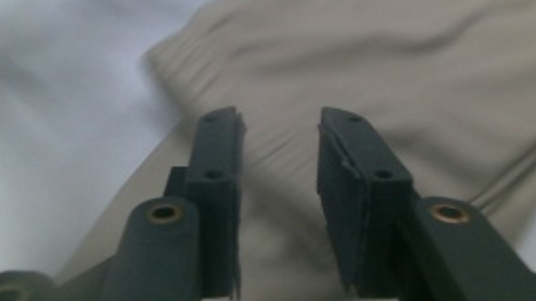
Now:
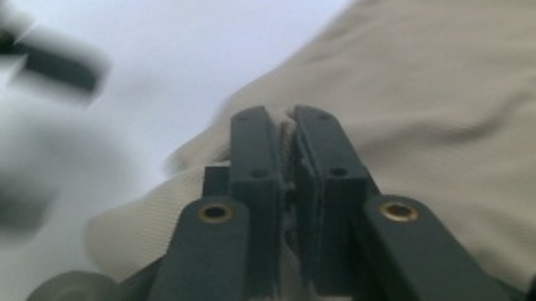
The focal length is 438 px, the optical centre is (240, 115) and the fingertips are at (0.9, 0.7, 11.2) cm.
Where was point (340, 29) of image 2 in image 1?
out of view
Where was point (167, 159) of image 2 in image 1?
[143, 56]
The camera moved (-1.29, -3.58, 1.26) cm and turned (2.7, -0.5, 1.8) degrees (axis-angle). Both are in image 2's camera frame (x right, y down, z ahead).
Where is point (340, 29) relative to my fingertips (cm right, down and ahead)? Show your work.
Same point in image 1: out of view, so can't triangulate
Depth by eye ≈ 26.4 cm
Right of the camera = (x − centre x) × depth ÷ focal length = (340 − 240) × 26.4 ÷ 438 = 6.0 cm
Down from the camera = (y − centre y) × depth ÷ focal length = (29 − 115) × 26.4 ÷ 438 = -5.2 cm
From the fingertips = (right, down, depth) − fingertips = (6.0, -5.2, 26.4) − (0.9, 0.7, 11.2) = (5.1, -5.9, 15.2) cm
Between the fingers? no
